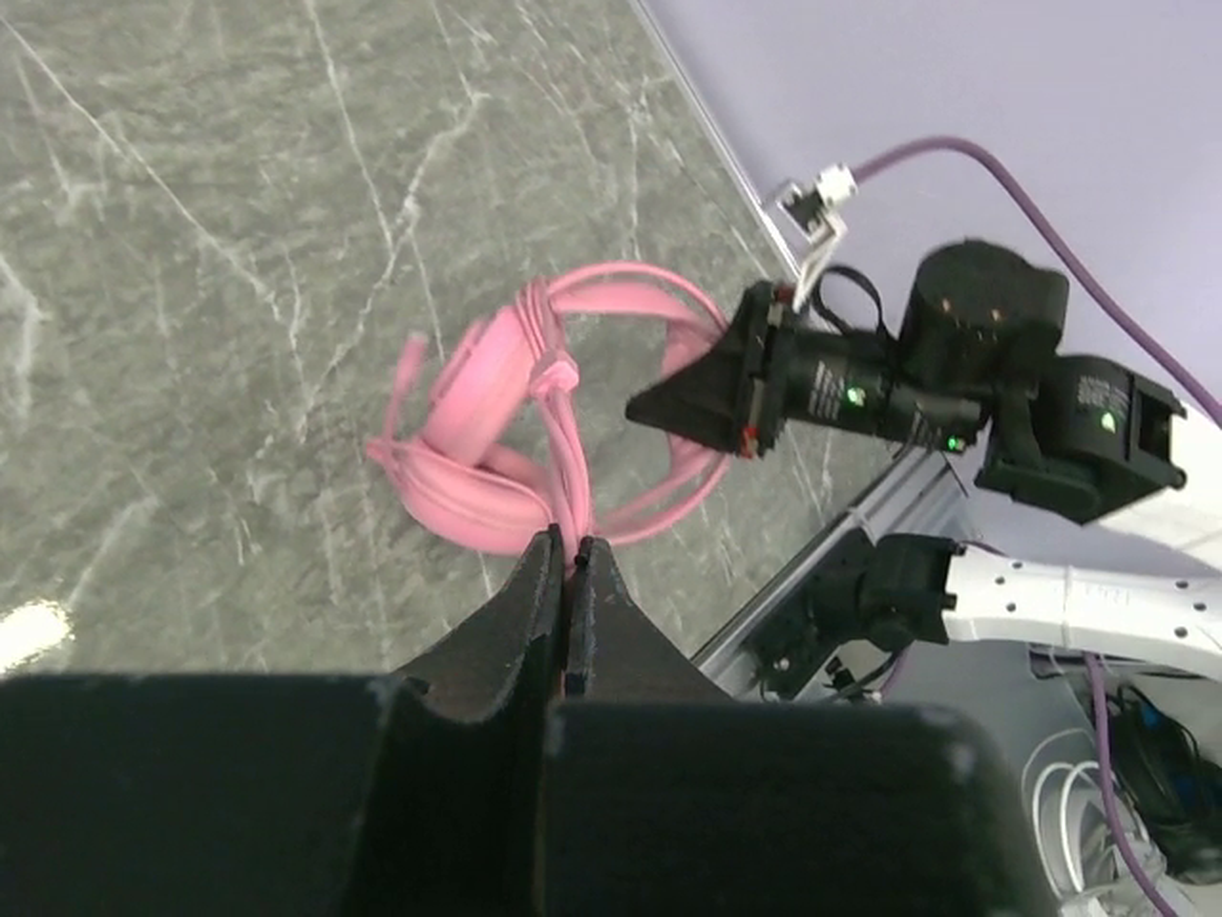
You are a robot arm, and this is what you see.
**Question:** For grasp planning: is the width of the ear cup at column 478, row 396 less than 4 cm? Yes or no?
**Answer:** No

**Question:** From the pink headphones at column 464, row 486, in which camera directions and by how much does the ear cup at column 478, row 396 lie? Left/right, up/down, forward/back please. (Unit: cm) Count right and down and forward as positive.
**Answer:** [0.8, -5.3, -0.3]

